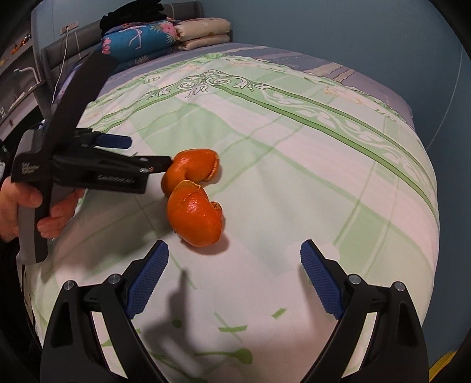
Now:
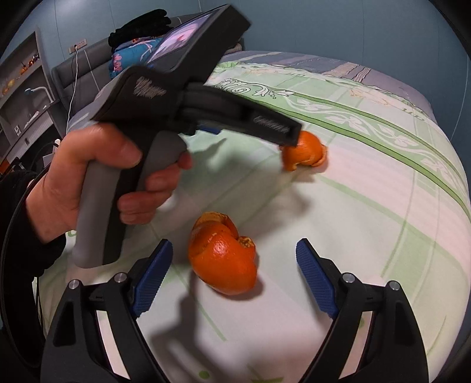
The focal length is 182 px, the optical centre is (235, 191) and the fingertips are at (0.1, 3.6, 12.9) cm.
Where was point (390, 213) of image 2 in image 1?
[344, 192]
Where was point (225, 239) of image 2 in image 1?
[198, 199]
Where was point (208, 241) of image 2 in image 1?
[184, 200]
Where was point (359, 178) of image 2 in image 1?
[318, 161]
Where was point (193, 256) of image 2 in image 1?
[171, 212]
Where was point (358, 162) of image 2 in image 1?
[319, 149]
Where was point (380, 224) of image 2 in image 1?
[333, 200]
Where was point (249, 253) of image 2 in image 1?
[217, 213]
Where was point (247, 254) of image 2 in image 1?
[215, 214]
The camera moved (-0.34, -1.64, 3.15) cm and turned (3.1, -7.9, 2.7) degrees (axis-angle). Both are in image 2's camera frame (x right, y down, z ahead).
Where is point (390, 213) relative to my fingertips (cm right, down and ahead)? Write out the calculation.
Match in image 1: (344, 192)
Lens distortion: too large to triangulate
Estimated depth ~ 12.4 cm
Right of the camera ~ 14.7 cm
Down from the camera ~ 2.1 cm
From the fingertips = (right, down, depth) - fingertips = (14.7, 2.1, 12.4) - (0.1, 3.6, 12.9) = (14.6, -1.5, -0.5) cm
Between the fingers? no
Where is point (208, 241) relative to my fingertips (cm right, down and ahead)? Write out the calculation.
Match in image 1: (184, 200)
Lens distortion: small
Corrected for the turn = (184, 200) rotated by (-3.1, 7.9, -2.7) degrees = (211, 211)
Parallax in y = 211 - 241 = -30 px
Pixels from centre = 211 - 191 = 20 px
Depth = (focal length * move down - pixels from centre * move ahead) / parallax = (182 * (-1.64) - 20 * 3.15) / (-30) = (-298.48 - 63) / (-30) = -361.48 / (-30) = 12.0 cm
Right of the camera ~ -1.9 cm
Down from the camera ~ 3.4 cm
From the fingertips = (right, down, depth) - fingertips = (-1.9, 3.4, 12.0) - (0.1, 3.6, 12.9) = (-2.0, -0.2, -0.9) cm
Between the fingers? yes
